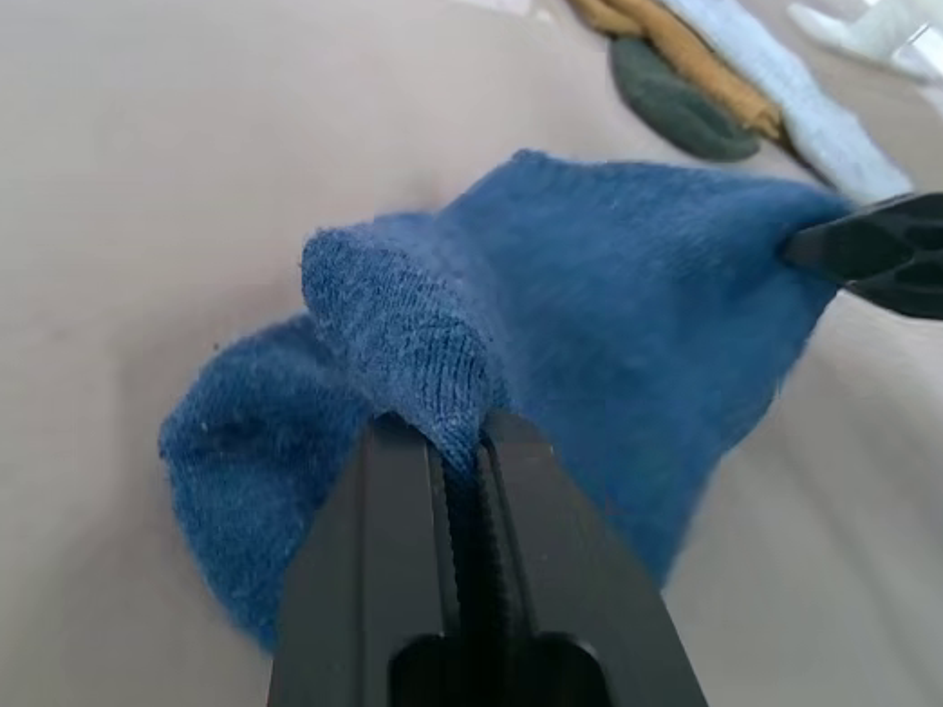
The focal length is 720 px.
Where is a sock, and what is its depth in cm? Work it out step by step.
Location: (672, 107)
Edge pixels: (610, 52), (736, 160)
Size in pixels = √((736 − 610)² + (160 − 52)²) = 166 px
Actual size ≈ 7.6 cm
Depth = focal length × actual size / size in pixels = 720 × 7.6 / 166 = 33.0 cm
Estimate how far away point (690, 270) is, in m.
0.167
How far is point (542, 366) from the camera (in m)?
0.148
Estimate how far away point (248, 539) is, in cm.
11.0
